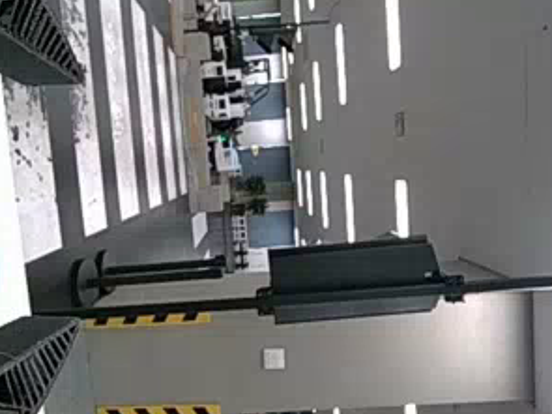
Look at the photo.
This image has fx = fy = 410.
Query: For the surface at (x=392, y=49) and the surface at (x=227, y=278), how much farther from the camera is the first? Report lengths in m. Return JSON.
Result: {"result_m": 1.32}
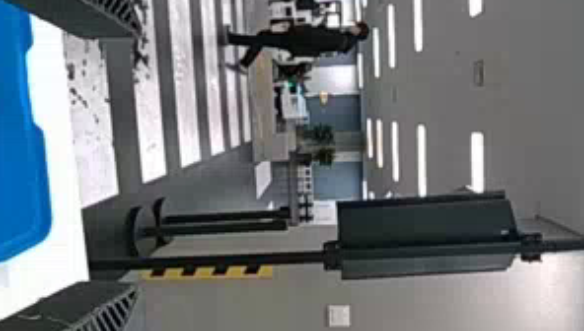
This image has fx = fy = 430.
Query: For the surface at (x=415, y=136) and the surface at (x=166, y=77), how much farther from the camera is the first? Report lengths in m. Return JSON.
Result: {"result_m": 3.75}
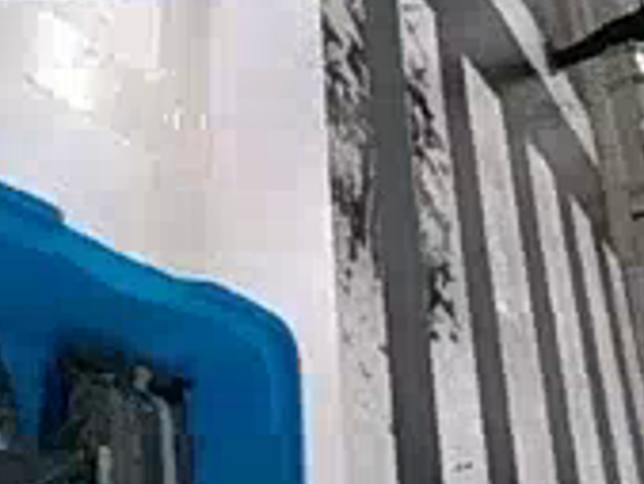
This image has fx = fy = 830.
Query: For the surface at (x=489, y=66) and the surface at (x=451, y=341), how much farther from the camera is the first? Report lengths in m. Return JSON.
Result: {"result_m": 1.50}
